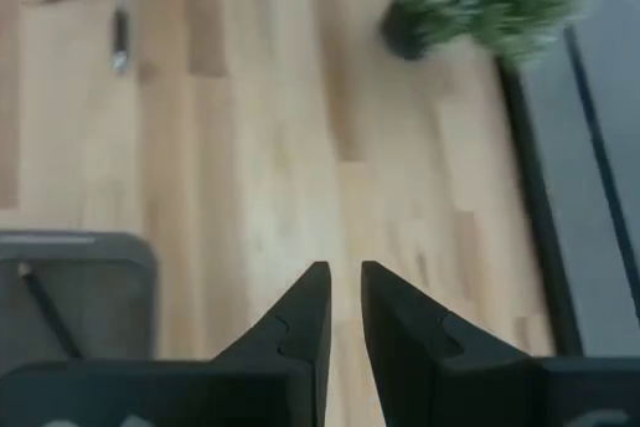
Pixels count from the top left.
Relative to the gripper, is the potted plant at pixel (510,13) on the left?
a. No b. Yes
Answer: a.
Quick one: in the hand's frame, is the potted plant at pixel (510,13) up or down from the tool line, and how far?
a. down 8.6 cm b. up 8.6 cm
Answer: b.
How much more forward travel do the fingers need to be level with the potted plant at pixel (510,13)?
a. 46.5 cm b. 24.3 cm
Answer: b.
